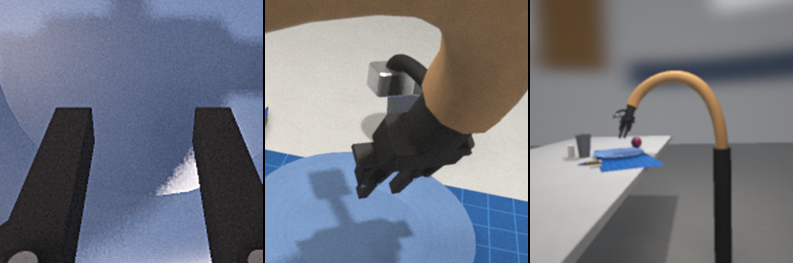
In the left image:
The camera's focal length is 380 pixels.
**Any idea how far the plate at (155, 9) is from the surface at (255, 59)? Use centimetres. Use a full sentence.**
The vector from the plate at (155, 9) to the surface at (255, 59) has a length of 5.1 centimeters.

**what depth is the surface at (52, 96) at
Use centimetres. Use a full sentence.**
The z-distance from the camera to the surface at (52, 96) is 18.1 centimeters.

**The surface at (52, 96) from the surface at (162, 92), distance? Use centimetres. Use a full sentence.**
A string stretched from the surface at (52, 96) to the surface at (162, 92) would measure 5.2 centimeters.

